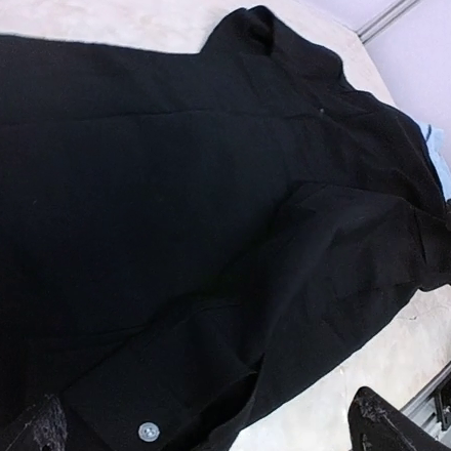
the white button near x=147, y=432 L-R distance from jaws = left by 3.3 cm
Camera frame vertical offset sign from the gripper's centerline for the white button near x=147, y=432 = down
